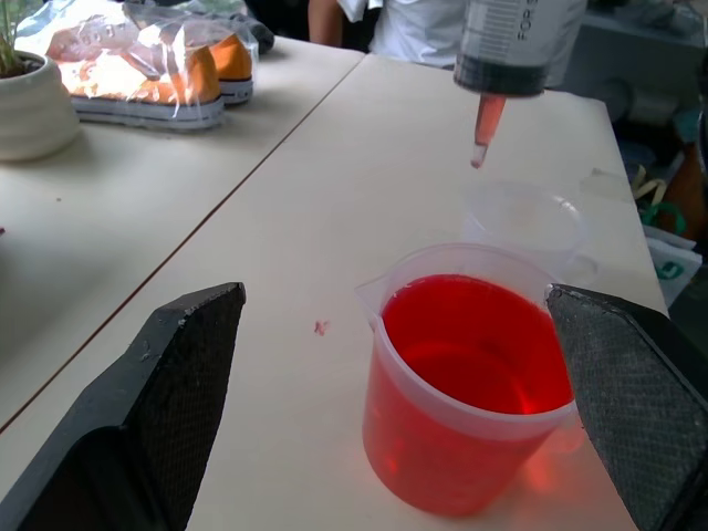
Operator: depth from camera for the point at (90, 52)
Robot: Looks like 458 millimeters.
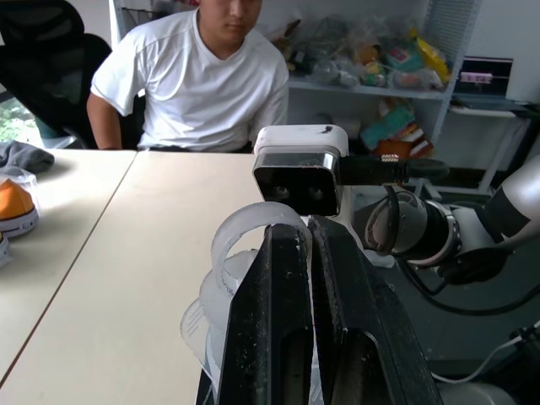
Operator: depth from camera for the point at (438, 56)
Robot: Looks like 1432 millimeters.
